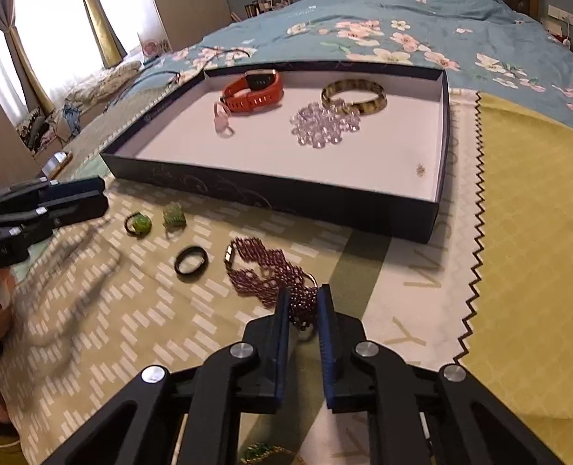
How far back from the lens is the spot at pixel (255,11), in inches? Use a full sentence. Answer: The distance from the camera to the spot at pixel (255,11) is 74.5 in.
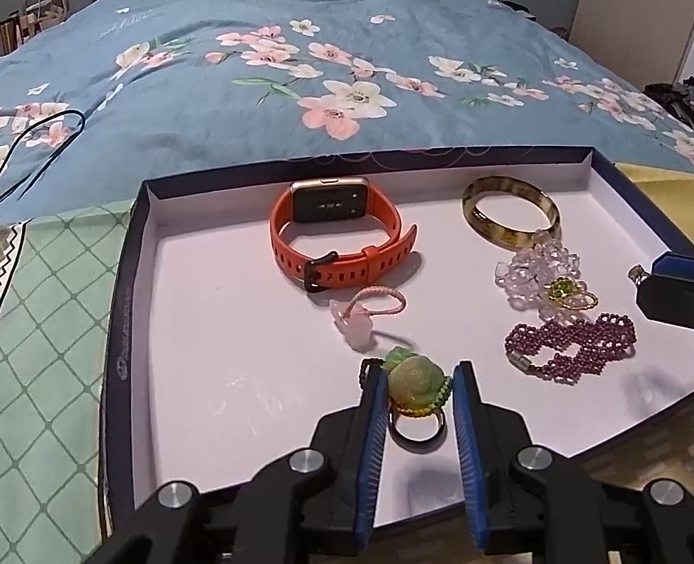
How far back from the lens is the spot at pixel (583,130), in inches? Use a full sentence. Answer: The distance from the camera to the spot at pixel (583,130) is 21.6 in.
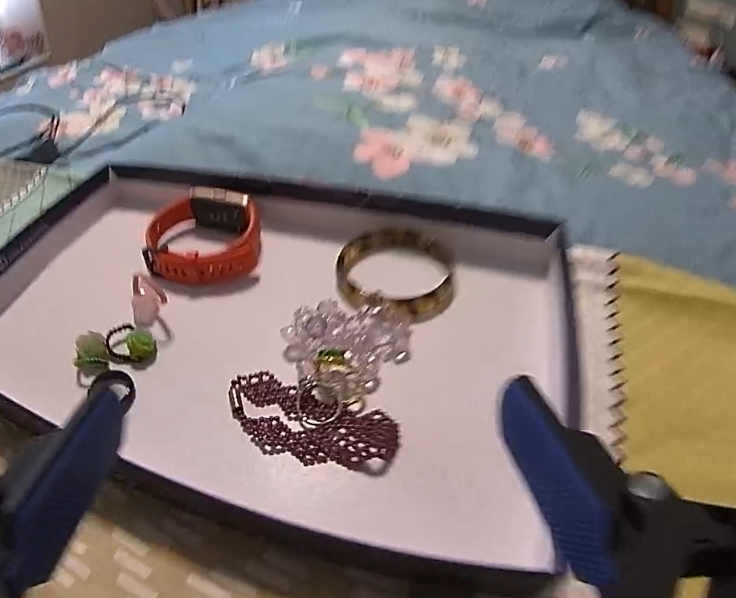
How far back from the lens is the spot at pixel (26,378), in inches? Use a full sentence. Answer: The distance from the camera to the spot at pixel (26,378) is 7.7 in.
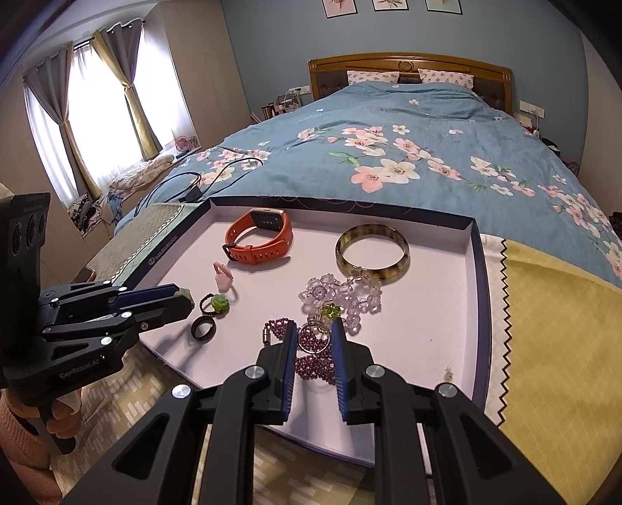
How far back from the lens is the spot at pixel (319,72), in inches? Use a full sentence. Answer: The distance from the camera to the spot at pixel (319,72) is 64.6 in.
